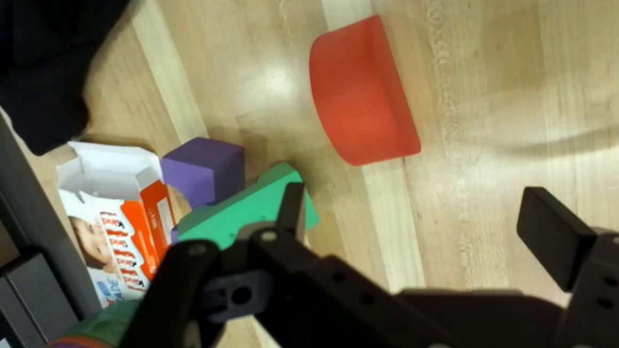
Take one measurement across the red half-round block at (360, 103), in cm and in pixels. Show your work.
Physical size ≈ 7.4 cm
Endpoints: (337, 29), (379, 161)
Size in pixels = sqrt((379 - 337)^2 + (161 - 29)^2) = 139 px
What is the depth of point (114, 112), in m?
0.298
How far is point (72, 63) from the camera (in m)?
0.256
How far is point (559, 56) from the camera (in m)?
0.191
